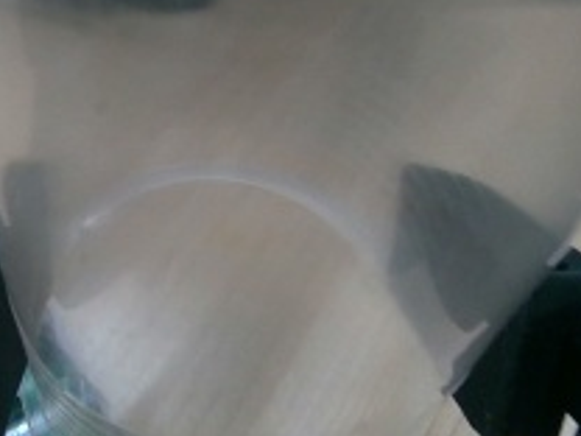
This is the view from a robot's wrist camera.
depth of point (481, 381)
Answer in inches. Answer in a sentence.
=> Point (481, 381) has a depth from the camera of 4in.
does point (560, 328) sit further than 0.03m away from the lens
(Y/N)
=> Y
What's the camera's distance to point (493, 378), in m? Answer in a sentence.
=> The z-distance from the camera to point (493, 378) is 0.09m.
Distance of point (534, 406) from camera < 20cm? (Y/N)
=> Y
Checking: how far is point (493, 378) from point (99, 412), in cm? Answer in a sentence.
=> The direct distance between point (493, 378) and point (99, 412) works out to 6cm.
